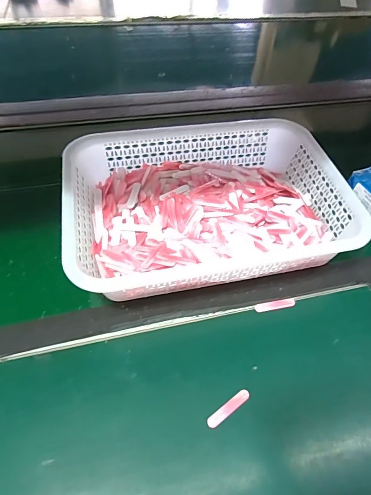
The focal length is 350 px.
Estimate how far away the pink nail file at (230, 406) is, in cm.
35.2
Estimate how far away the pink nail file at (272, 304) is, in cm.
42.8
